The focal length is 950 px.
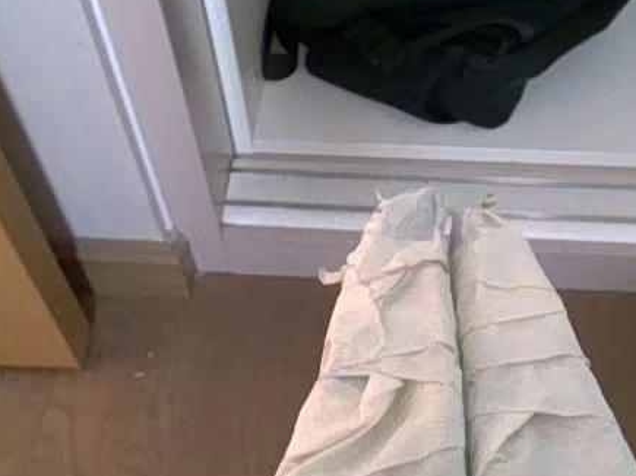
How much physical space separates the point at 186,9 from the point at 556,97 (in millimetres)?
403

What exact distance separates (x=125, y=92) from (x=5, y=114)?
10.4 cm

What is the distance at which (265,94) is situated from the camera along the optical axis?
99.9 centimetres

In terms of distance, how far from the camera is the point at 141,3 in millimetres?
688

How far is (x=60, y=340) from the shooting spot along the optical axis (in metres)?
0.835

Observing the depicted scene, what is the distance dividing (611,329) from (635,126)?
0.690ft

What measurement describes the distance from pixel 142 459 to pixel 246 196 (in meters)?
0.267

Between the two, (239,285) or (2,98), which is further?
(239,285)

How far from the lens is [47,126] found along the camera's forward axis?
0.781 meters

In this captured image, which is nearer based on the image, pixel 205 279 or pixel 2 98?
pixel 2 98

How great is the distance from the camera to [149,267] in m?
0.915

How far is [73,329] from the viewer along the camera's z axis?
0.854 meters

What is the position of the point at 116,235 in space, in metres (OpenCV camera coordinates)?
(-0.188, -0.001, 0.895)

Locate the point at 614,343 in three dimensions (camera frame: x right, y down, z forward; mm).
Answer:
(278, 100, 874)

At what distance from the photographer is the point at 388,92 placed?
0.931m

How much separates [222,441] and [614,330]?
379 mm

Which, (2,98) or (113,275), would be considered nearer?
(2,98)

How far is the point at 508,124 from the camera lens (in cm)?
95.4

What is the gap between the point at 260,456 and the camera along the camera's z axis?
0.829 metres

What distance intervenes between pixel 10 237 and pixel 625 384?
54.2 centimetres

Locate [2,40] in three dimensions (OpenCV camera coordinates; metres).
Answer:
(-0.231, -0.145, 0.708)
